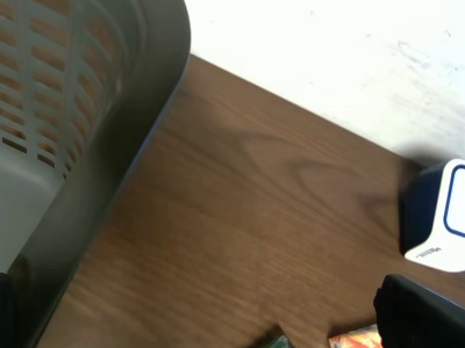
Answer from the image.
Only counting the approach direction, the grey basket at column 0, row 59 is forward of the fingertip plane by 7.6 inches.
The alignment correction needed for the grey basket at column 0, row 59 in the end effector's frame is 5.1 inches left and 0.9 inches up.
